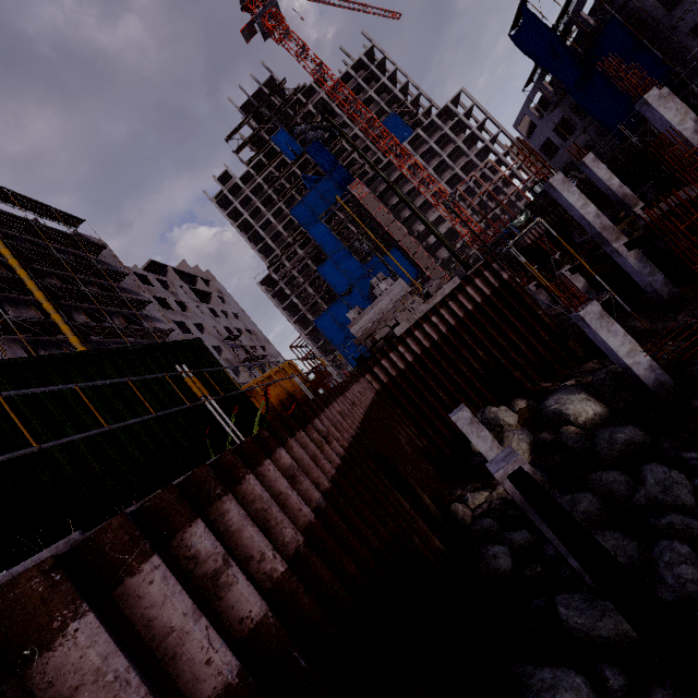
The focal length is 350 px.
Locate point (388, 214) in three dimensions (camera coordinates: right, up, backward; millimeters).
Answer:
(8277, 28005, -72562)

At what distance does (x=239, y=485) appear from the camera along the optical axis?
3.61 m

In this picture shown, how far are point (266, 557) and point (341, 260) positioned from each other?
75.0 m

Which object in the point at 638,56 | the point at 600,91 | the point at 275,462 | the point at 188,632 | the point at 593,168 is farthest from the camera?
the point at 600,91

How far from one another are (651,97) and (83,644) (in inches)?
895

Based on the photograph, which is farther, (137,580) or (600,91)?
(600,91)

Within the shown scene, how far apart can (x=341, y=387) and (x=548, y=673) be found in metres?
7.28

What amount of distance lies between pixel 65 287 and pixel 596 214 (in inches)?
1391

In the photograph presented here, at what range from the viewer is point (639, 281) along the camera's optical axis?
15.3 m

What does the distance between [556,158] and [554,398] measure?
147ft

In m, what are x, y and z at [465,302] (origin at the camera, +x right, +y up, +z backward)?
(5.18, 2.07, -15.57)

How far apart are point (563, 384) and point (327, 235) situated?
68.0 metres

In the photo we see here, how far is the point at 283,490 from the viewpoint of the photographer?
4109 mm

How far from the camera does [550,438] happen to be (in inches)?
473

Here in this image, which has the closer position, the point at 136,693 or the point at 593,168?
the point at 136,693

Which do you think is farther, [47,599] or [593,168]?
[593,168]

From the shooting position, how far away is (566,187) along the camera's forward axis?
15273 mm

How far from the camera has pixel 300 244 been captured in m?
79.1

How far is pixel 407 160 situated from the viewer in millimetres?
66312

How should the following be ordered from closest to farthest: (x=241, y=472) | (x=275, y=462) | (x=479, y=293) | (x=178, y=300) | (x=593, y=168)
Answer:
(x=241, y=472) → (x=275, y=462) → (x=479, y=293) → (x=593, y=168) → (x=178, y=300)

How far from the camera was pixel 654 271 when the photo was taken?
14812 millimetres

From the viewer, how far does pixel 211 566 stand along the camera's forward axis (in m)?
2.62

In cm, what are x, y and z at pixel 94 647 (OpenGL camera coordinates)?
(-125, -147, -172)
